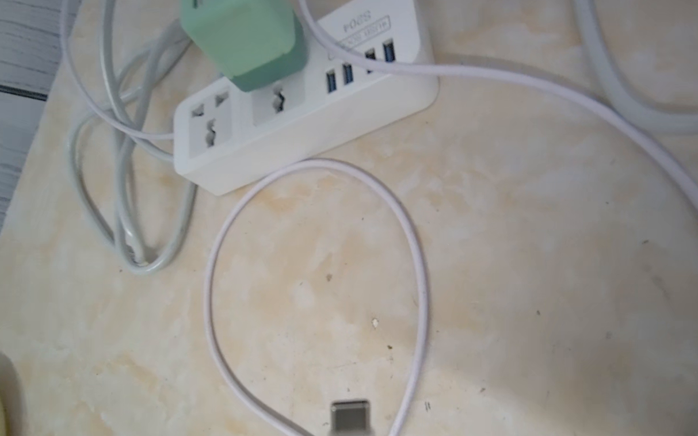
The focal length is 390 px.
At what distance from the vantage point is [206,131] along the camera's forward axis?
0.236m

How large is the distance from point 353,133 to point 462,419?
14.5 cm

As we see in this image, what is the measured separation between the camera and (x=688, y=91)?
153 millimetres

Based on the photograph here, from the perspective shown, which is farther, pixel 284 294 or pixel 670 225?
pixel 284 294

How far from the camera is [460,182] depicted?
18.7 centimetres

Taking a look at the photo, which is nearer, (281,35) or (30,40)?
(281,35)

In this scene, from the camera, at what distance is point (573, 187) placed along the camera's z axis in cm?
16.3

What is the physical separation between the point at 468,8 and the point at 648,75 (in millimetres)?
88

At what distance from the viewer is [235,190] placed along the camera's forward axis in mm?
258

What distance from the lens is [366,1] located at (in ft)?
0.669

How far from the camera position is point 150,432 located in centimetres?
24.2

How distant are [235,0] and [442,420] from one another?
19.0 cm

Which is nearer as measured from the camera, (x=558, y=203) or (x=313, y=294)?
(x=558, y=203)

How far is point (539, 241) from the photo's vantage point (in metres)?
0.164

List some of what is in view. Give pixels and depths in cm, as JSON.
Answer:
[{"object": "green charger", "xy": [240, 25], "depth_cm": 18.4}, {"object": "white power strip", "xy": [305, 114], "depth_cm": 20.4}]

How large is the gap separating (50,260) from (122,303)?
4.55 inches

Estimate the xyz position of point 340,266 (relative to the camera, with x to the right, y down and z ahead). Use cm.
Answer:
(-0.4, 2.5, 20.7)

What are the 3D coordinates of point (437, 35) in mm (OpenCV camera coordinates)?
(45, -85, 214)
